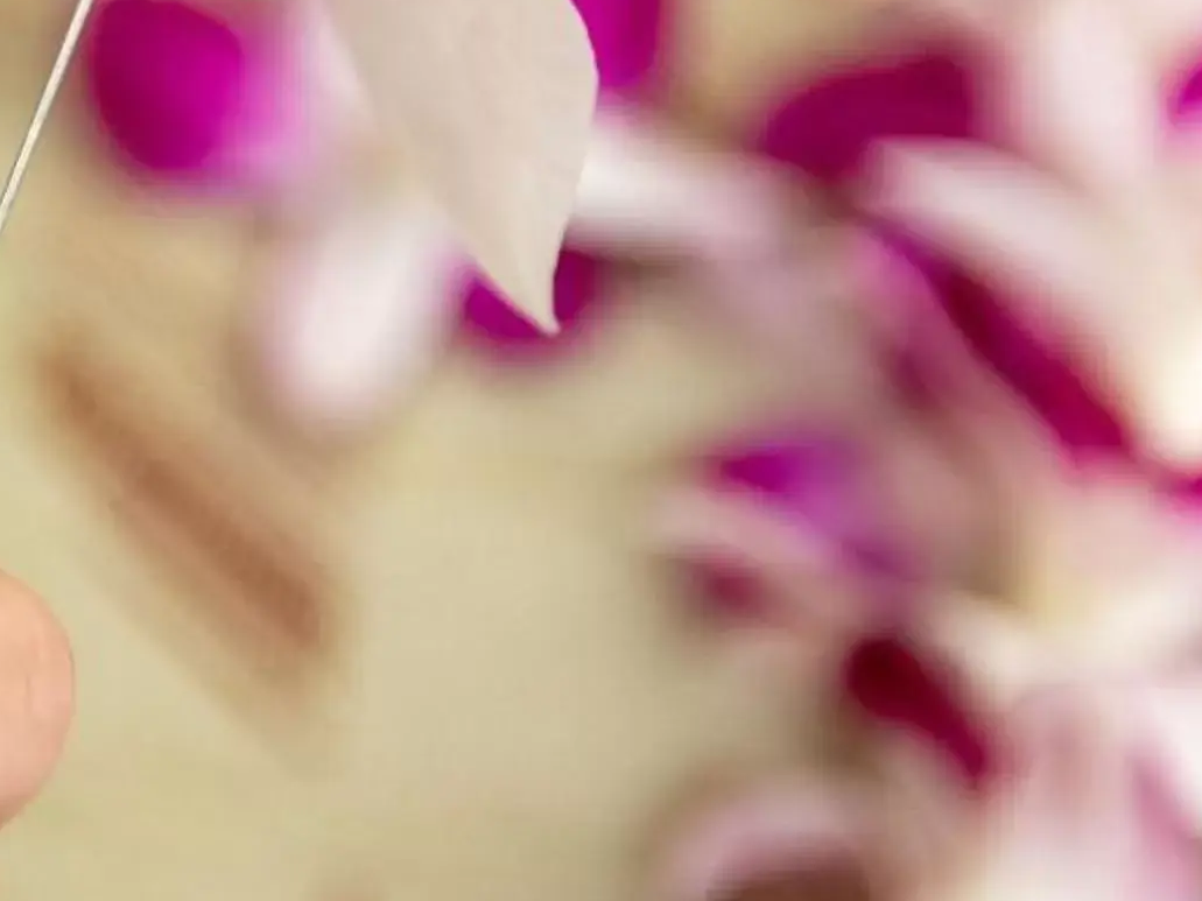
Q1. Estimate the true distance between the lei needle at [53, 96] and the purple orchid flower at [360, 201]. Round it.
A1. 3 in.

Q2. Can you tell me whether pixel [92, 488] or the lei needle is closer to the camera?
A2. The lei needle.

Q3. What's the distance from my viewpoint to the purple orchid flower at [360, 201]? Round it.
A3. 11 in.

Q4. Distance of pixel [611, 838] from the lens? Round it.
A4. 10 in.

